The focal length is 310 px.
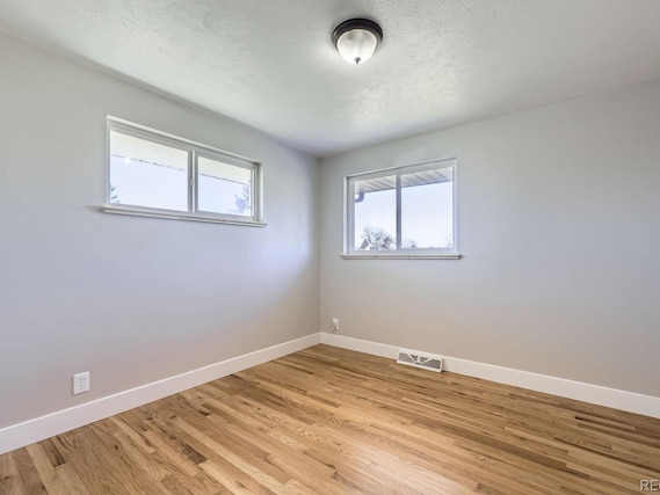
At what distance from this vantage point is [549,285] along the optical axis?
2.45 meters

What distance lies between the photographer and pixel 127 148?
2.40 metres

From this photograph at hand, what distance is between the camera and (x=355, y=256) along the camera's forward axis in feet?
11.9

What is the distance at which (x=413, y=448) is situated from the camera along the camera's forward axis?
5.80 feet

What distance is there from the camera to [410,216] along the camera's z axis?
3341 mm

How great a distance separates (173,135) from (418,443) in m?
2.82

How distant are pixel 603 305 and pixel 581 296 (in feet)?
0.46

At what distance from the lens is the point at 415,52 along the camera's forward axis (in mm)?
1871

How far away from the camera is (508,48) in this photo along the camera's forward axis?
1.80 meters

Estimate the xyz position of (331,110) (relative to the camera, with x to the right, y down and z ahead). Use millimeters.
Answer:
(17, -1170, 2673)

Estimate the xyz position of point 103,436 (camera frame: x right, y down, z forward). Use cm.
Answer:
(-136, 114, 195)

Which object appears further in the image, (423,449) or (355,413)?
(355,413)

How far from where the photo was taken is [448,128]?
298 centimetres

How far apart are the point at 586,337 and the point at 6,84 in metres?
4.14

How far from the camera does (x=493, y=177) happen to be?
2.73m

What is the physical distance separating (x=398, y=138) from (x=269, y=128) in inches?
52.3

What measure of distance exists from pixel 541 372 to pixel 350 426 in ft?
5.42

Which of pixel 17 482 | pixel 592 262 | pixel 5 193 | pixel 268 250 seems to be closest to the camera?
pixel 17 482

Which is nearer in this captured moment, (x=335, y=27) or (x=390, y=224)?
(x=335, y=27)

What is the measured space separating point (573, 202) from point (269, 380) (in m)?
2.90

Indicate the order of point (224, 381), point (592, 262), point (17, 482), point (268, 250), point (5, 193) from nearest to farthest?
point (17, 482)
point (5, 193)
point (592, 262)
point (224, 381)
point (268, 250)

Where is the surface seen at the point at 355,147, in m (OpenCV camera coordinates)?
(0.30, -1.16, 3.61)

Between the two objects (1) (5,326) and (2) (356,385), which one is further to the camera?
(2) (356,385)
